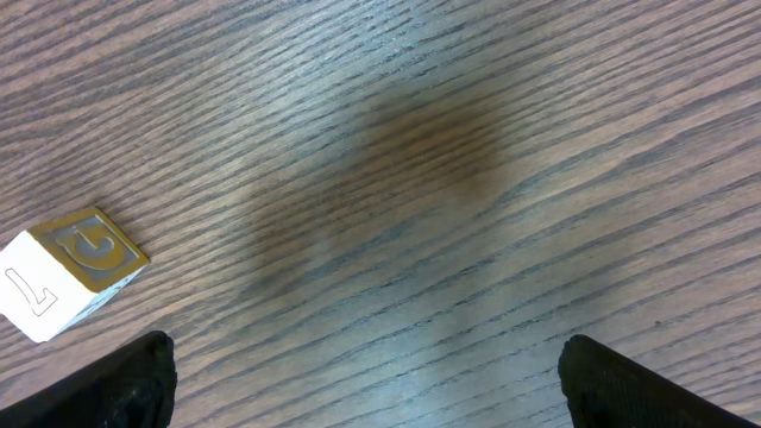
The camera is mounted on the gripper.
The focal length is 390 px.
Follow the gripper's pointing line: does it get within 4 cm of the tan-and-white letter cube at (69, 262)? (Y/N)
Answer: N
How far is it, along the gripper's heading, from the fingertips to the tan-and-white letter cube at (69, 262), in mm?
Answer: Roughly 33 mm
